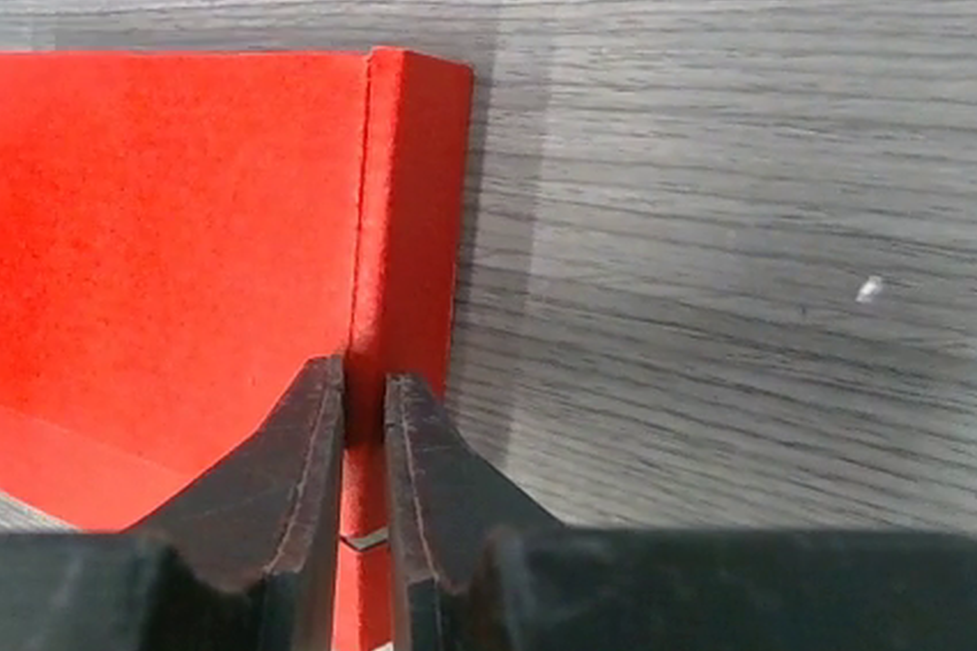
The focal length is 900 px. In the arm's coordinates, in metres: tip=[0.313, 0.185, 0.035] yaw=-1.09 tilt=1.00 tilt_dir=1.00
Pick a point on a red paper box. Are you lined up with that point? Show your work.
Red paper box: pixel (180, 228)
Spot straight below the gripper: (363, 383)
Error right in the image ≈ -0.040 m
Error up in the image ≈ 0.025 m
Image right, in the arm's axes = (cos(yaw), sin(yaw)) = (cos(-1.09), sin(-1.09)) = (0.462, -0.887)
Image up, in the arm's axes = (-sin(yaw), cos(yaw)) = (0.887, 0.462)
Move = error right × image right + error up × image up = -0.040 × (0.462, -0.887) + 0.025 × (0.887, 0.462) = (0.004, 0.047) m
Goal = tip + move = (0.313, 0.185) + (0.004, 0.047) = (0.317, 0.232) m
Length of the move = √(0.004² + 0.047²) = 0.047 m
Lined up (within 0.02 m)? 0.047 ≥ 0.02, so no
